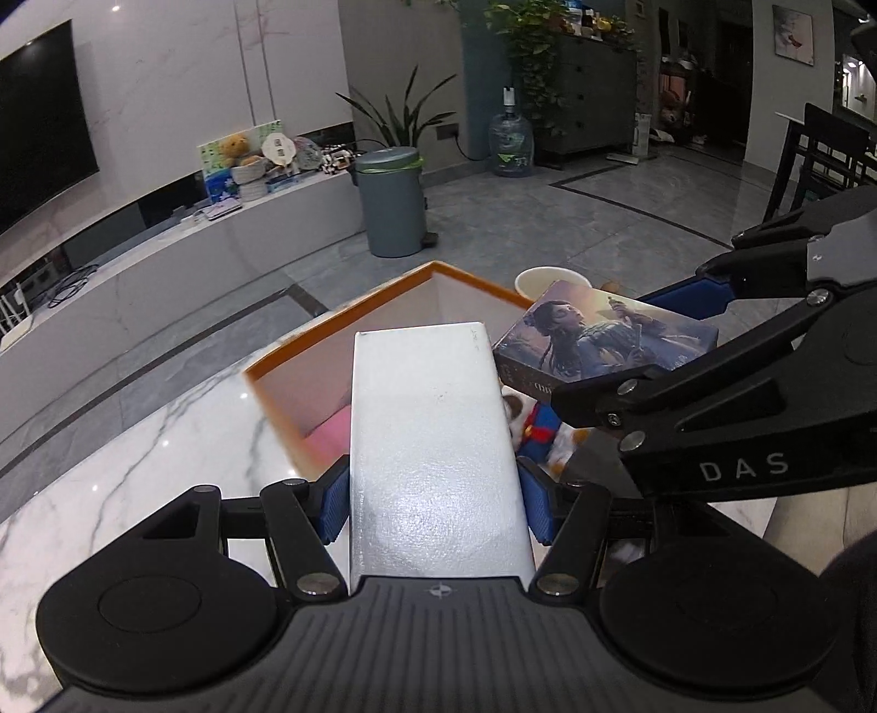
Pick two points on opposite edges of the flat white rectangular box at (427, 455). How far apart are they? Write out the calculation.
Actual size ≈ 5.2 cm
Opposite edges: (350, 457), (513, 453)
Apparent size = sqrt((513 - 350)^2 + (457 - 453)^2) = 163 px
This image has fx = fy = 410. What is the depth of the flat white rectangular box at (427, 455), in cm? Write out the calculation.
Distance from the camera = focal length * actual size / apparent size = 410 * 5.2 / 163 = 13.1 cm
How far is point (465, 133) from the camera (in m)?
1.946
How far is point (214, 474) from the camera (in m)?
0.329
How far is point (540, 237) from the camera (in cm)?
154.6
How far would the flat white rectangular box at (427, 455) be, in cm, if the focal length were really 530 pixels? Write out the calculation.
Distance from the camera = focal length * actual size / apparent size = 530 * 5.2 / 163 = 16.9 cm
